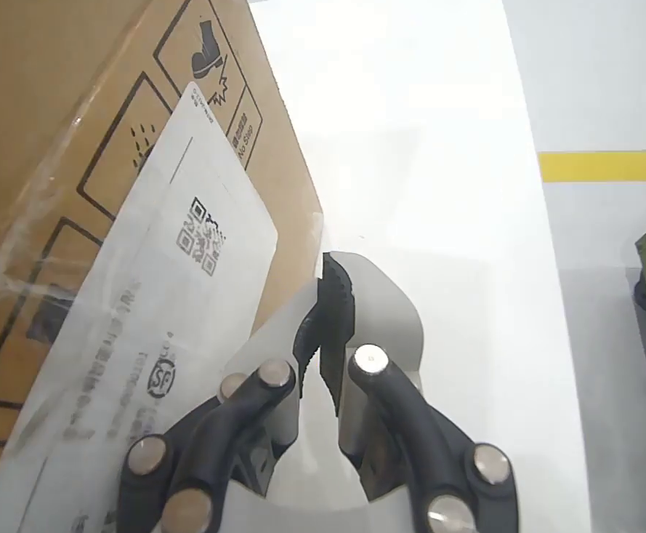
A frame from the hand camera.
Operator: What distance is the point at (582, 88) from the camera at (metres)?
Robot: 1.034 m
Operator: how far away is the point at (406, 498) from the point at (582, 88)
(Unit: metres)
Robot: 1.376 m
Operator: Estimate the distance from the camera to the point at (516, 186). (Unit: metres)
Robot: 0.220 m
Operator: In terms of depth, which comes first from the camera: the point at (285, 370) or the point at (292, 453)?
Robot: the point at (285, 370)
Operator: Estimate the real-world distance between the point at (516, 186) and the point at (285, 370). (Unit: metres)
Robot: 0.203 m
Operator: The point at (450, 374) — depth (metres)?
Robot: 0.176 m
